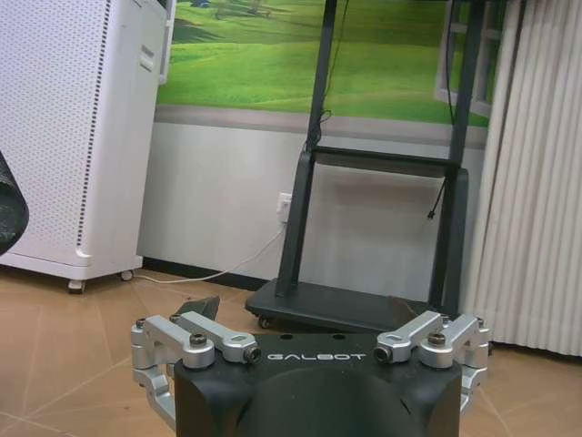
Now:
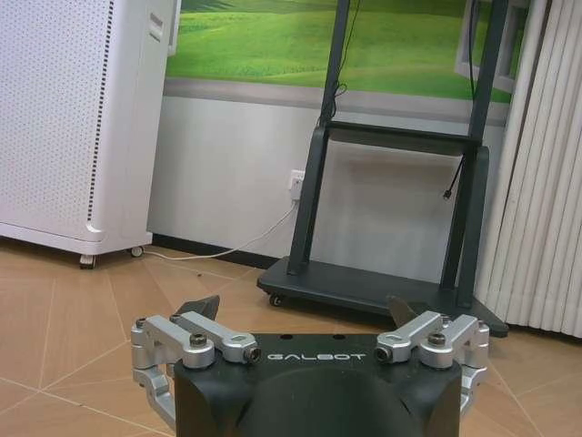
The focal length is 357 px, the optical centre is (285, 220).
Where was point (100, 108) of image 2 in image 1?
[91, 136]
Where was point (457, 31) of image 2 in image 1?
[435, 60]
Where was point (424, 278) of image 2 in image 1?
[412, 298]
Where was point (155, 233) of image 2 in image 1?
[145, 257]
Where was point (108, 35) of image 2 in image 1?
[100, 67]
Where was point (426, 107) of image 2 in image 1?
[408, 132]
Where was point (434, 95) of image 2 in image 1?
[415, 120]
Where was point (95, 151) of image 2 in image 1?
[86, 177]
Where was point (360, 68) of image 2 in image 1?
[344, 95]
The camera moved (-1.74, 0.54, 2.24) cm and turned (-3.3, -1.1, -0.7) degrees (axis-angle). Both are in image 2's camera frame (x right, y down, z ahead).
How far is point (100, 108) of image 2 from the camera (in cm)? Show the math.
Match in image 1: (91, 136)
Lens distortion: small
Without the rotation = (91, 136) rotated by (3.3, 1.1, 0.7) degrees = (98, 113)
Disparity in y = 113 - 108 = 5 px, too small to triangulate
Estimated depth: about 107.0 cm
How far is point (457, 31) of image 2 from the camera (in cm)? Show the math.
Match in image 1: (435, 60)
Lens distortion: small
Without the rotation = (435, 60) rotated by (3.3, 1.1, 0.7) degrees = (450, 35)
Disparity in x = 450 - 457 = -7 px, too small to triangulate
Estimated depth: about 127.9 cm
